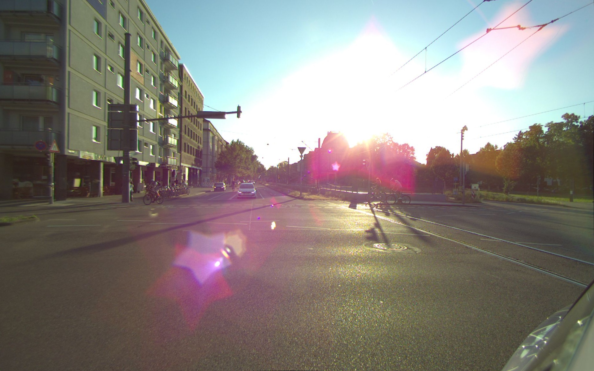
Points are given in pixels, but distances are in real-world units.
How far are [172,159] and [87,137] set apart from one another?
20.6 metres

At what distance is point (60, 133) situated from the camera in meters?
21.1

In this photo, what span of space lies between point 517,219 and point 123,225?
49.7 feet

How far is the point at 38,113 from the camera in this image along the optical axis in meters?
21.4

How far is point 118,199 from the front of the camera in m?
23.7

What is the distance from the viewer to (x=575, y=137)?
233ft

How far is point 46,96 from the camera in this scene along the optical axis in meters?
20.1

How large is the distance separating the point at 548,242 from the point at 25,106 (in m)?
28.6

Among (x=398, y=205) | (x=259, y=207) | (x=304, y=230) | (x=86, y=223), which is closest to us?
(x=304, y=230)

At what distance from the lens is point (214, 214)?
13.1 m

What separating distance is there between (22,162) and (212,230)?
78.7 feet

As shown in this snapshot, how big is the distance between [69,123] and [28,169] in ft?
26.3

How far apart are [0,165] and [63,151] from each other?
4156 millimetres

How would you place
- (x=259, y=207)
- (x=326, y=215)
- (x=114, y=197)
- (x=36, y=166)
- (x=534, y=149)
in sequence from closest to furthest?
(x=326, y=215) < (x=259, y=207) < (x=114, y=197) < (x=36, y=166) < (x=534, y=149)

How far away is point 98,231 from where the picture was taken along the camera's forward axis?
8.46 meters

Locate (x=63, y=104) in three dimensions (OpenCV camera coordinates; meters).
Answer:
(-15.81, -5.11, 21.19)

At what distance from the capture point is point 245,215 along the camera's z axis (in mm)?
12716

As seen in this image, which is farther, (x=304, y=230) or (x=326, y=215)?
(x=326, y=215)

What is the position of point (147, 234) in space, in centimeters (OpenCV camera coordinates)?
(-381, 132, 806)

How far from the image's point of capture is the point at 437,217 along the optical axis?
521 inches

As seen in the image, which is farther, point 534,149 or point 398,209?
point 534,149

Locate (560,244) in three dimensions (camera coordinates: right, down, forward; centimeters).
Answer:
(676, 152, 778)

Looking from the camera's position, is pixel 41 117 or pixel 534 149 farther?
pixel 534 149
